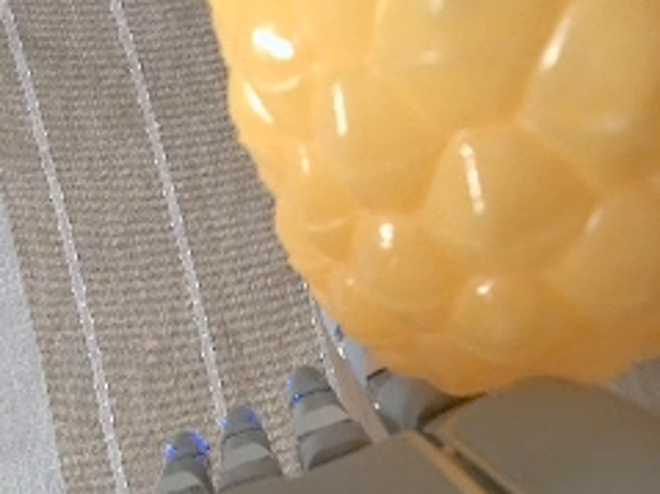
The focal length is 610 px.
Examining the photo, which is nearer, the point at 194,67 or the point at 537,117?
the point at 537,117

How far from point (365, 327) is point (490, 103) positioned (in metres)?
0.034

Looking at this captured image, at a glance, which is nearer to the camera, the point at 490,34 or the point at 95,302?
the point at 490,34

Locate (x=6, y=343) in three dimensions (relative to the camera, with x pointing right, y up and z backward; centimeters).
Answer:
(-31.9, -8.5, -54.8)

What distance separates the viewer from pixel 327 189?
0.079 meters

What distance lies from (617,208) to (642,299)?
0.012m

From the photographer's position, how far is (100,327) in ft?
1.853

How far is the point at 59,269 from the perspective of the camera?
0.567 m

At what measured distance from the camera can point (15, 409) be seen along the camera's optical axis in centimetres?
53.9

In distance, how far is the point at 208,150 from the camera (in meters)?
0.608

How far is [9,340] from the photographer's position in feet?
1.800

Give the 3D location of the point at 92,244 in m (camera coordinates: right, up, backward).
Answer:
(-0.235, 0.004, -0.577)

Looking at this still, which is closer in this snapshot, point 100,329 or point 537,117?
point 537,117

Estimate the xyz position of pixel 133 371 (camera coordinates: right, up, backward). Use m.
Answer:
(-0.191, -0.110, -0.563)

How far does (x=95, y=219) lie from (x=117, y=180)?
0.136 ft

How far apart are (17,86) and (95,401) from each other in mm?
304

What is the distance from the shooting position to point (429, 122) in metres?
0.069

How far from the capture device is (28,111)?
588 millimetres

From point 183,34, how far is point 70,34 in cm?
11.6

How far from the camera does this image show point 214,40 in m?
0.626
